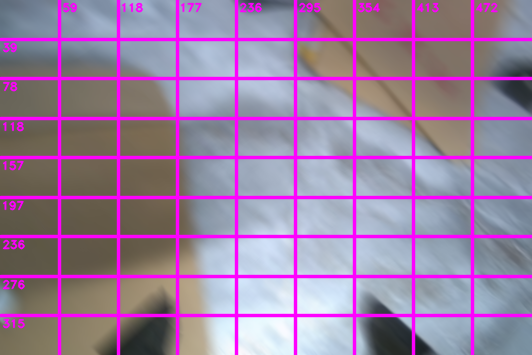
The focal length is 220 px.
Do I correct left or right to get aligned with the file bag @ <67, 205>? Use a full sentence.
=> Measured against the claw, the file bag @ <67, 205> lies left.
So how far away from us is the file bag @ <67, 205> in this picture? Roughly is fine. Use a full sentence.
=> The z-distance from the camera to the file bag @ <67, 205> is 15 centimeters.
